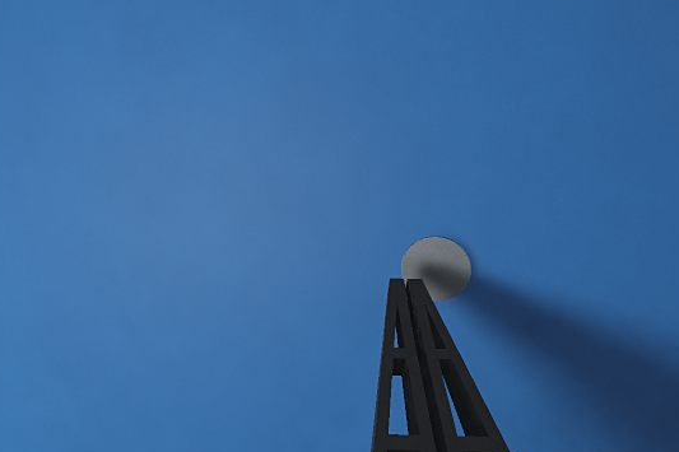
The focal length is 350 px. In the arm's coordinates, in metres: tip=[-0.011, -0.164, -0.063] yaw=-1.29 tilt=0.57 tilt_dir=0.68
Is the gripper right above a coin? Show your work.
Coin: at (437, 266)
Where the gripper would land: (406, 271)
Error right in the picture ~ 0.010 m
Error up in the picture ~ 0.003 m
Picture right, in the arm's axes = (cos(yaw), sin(yaw)) = (cos(-1.29), sin(-1.29)) = (0.277, -0.961)
Picture up, in the arm's axes = (-sin(yaw), cos(yaw)) = (0.961, 0.277)
Move = error right * picture right + error up * picture up = 0.010 * (0.277, -0.961) + 0.003 * (0.961, 0.277) = (0.006, -0.009) m
Target = tip + move = (-0.011, -0.164) + (0.006, -0.009) = (-0.005, -0.173) m
Distance to move = sqrt(0.006**2 + (-0.009)**2) = 0.011 m
Lined up (within 0.02 m)? 0.011 < 0.02, so yes
